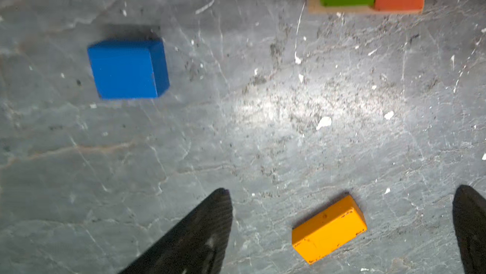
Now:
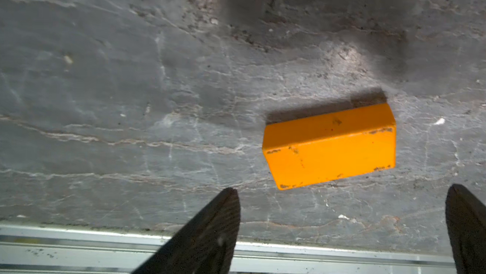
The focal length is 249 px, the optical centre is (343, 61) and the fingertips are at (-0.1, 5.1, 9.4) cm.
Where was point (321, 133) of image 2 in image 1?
[318, 225]
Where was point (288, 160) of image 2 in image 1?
[307, 246]
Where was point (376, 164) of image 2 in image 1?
[355, 231]
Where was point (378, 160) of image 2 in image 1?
[355, 229]
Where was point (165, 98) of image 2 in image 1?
[241, 235]
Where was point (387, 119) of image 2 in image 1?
[349, 206]
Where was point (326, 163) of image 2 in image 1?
[327, 240]
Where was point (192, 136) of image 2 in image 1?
[258, 249]
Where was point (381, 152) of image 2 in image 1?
[354, 224]
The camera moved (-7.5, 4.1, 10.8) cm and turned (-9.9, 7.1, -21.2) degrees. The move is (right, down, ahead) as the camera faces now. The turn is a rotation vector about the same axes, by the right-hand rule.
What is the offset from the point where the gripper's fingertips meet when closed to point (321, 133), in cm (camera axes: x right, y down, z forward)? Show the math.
Match in image 1: (318, 225)
Lens distortion: small
With the camera's turn undone = (318, 225) rotated by (9.9, -7.1, 21.2) degrees = (243, 150)
Shift in x = 243 - 321 = -78 px
Pixels from centre = 243 - 343 = -100 px
Depth = (focal length × move right - pixels from centre × move ahead) / shift = (249 × (-7.5) - (-100) × 10.8) / (-78) = (-1867.5 - (-1080)) / (-78) = -787.5 / (-78) = 10.1 cm
Right of the camera ≈ -0.9 cm
Down from the camera ≈ 2.7 cm
Offset = (right, down, depth) - fingertips = (-0.9, 2.7, 10.1) - (-0.1, 5.1, 9.4) = (-0.8, -2.4, 0.7) cm
If I closed now, would that point be between the fingertips? no
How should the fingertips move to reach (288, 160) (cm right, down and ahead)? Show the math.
Match in image 1: (307, 246)
Lens distortion: small
With the camera's turn undone = (307, 246) rotated by (9.9, -7.1, 21.2) degrees = (227, 164)
Shift in x = 227 - 288 = -61 px
Pixels from centre = 227 - 343 = -116 px
Depth = (focal length × move right - pixels from centre × move ahead) / shift = (249 × (-7.5) - (-116) × 10.8) / (-61) = (-1867.5 - (-1252.8)) / (-61) = -614.7 / (-61) = 10.1 cm
Right of the camera ≈ -2.3 cm
Down from the camera ≈ 3.8 cm
Offset = (right, down, depth) - fingertips = (-2.3, 3.8, 10.1) - (-0.1, 5.1, 9.4) = (-2.2, -1.3, 0.7) cm
If I closed now, would that point be between the fingertips? maybe
